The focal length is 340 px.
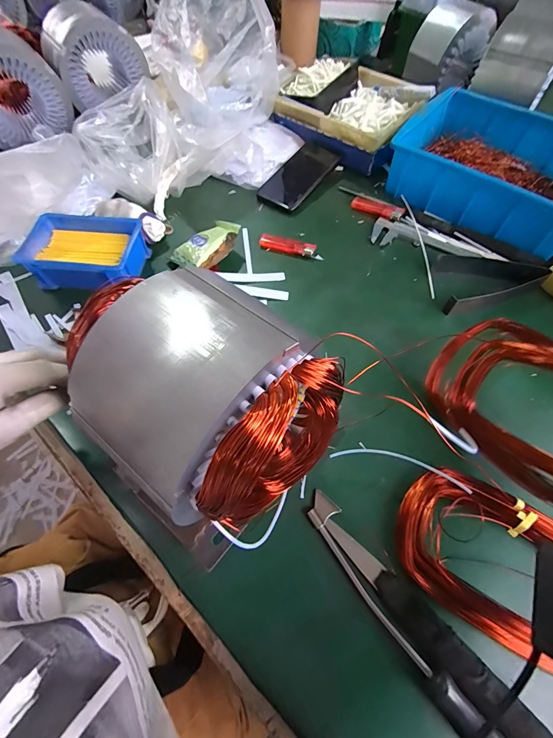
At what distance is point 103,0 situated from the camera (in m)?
0.890

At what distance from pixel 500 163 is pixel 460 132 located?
0.300ft

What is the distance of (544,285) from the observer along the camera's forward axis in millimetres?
462

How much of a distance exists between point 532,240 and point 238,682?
2.040ft

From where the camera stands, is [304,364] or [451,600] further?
[451,600]

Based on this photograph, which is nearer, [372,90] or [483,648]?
[483,648]

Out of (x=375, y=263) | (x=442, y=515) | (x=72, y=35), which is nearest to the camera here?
(x=442, y=515)

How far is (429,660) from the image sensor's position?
0.877ft

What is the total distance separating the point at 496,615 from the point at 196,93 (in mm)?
717

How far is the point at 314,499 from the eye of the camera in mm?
334

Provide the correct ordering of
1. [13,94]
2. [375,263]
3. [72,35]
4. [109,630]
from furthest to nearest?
[13,94]
[72,35]
[375,263]
[109,630]

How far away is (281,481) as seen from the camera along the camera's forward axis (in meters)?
0.280

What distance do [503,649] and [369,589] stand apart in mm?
110

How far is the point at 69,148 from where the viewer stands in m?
0.435

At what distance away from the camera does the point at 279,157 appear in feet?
1.980

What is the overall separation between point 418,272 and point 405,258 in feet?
0.102

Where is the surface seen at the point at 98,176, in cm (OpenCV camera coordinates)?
(-31.0, -33.5, 58.6)

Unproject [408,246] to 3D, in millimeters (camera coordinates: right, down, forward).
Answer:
(201, -186, 515)

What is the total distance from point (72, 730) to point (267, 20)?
730 mm

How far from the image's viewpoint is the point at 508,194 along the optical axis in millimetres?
458

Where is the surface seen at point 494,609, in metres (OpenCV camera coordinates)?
(0.183, 0.202, 0.283)

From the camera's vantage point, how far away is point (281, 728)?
26.2cm

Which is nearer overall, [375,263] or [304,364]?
[304,364]
